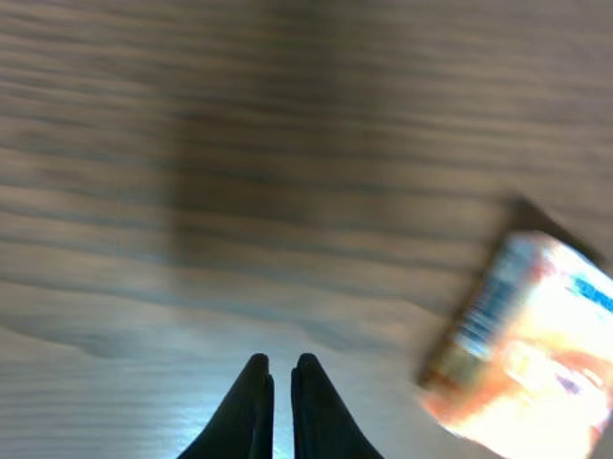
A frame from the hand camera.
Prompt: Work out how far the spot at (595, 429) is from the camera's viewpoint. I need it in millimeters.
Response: 183

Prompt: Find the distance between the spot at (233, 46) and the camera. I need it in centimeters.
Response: 15.2

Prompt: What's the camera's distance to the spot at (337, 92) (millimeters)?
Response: 159

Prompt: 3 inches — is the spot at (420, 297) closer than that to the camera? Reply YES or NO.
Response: NO.

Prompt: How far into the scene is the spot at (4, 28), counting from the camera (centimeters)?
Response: 13.8

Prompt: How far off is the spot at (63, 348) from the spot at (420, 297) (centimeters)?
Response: 13.6

